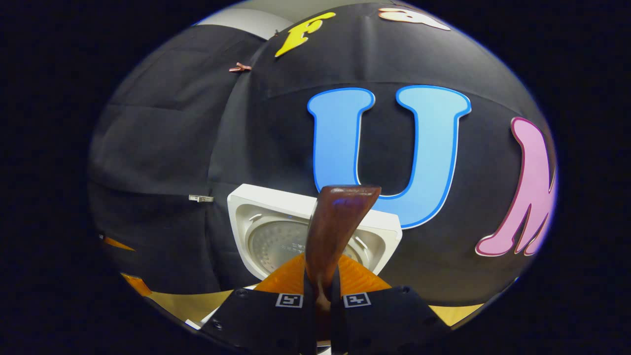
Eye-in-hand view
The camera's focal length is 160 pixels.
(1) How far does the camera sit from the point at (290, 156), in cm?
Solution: Approx. 40.4 centimetres.
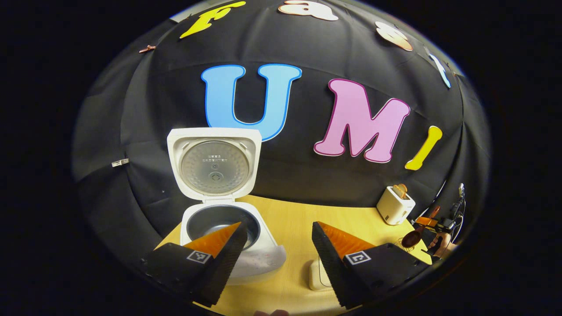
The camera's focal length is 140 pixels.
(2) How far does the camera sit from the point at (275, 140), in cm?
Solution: Approx. 47.3 centimetres.
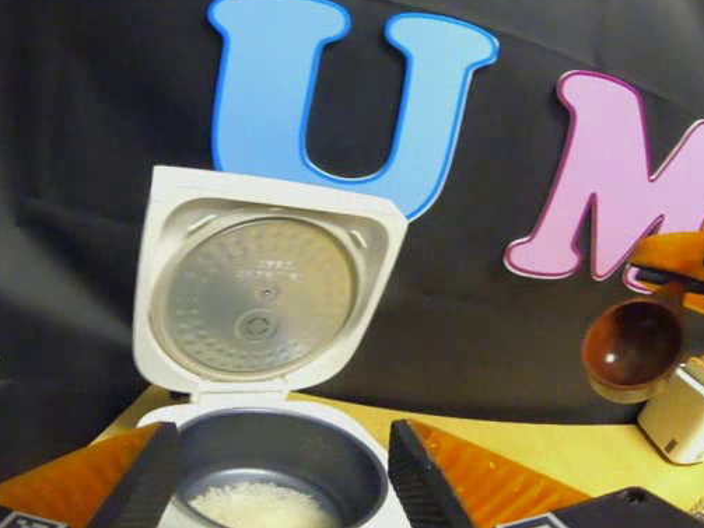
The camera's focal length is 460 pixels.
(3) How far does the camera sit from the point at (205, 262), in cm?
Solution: Approx. 36.3 centimetres.
